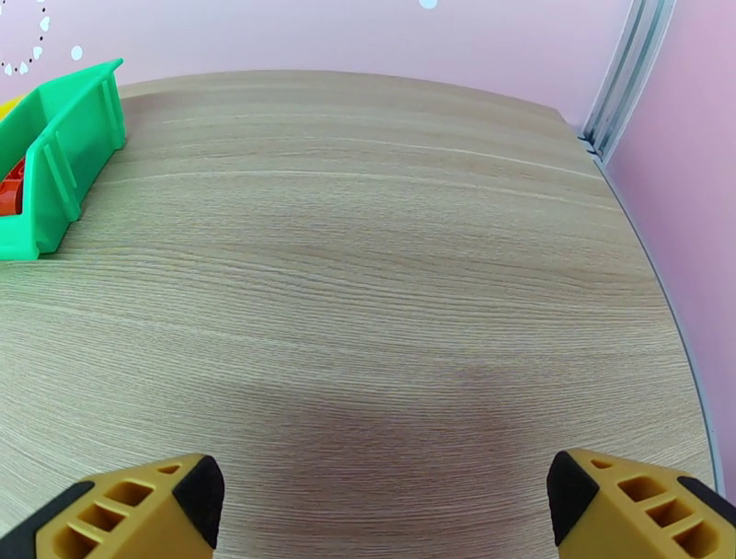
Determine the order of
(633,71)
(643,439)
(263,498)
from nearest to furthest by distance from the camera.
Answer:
(263,498) → (643,439) → (633,71)

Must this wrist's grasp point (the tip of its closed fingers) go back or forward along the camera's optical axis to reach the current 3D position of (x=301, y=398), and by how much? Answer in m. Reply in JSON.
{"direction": "forward", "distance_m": 0.076}

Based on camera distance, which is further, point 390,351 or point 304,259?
point 304,259

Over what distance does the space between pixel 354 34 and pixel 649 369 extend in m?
0.404

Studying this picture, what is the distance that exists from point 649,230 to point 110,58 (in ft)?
2.200

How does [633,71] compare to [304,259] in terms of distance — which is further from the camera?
[633,71]

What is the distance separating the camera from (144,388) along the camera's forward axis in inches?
6.10

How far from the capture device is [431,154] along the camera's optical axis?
29.3cm

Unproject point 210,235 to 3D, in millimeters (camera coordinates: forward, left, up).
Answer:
(216, 102, 32)

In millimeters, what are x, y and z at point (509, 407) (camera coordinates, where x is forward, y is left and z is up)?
(174, -63, -57)

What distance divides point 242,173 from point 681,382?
13.37 inches

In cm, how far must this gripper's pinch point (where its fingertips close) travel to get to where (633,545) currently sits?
6.3

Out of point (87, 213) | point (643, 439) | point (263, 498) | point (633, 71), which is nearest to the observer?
point (263, 498)

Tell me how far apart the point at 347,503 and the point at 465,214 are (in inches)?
7.54

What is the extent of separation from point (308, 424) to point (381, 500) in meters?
0.046

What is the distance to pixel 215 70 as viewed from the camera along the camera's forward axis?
0.362 m

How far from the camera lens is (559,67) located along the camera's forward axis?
35.7cm

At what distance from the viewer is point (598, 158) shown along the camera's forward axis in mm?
401

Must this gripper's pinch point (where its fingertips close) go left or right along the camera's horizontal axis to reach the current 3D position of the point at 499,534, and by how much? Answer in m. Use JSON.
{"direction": "right", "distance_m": 0.050}

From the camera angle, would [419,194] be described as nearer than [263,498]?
No

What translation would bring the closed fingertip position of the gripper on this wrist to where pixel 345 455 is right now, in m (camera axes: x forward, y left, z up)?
(0.063, 0.017, -0.021)

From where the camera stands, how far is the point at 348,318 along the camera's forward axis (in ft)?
0.637

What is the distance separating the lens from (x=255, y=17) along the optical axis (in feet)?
1.033

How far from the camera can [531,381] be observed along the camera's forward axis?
0.605 ft

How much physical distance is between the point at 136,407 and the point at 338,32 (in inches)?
15.23

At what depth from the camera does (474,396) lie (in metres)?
0.176

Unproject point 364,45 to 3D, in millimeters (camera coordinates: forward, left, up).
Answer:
(353, 16, 262)
